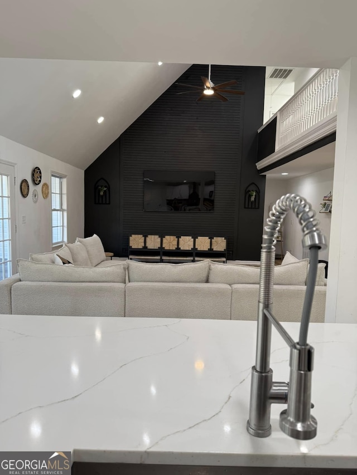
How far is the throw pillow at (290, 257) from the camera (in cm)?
372.5
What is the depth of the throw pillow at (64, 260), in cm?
330.9
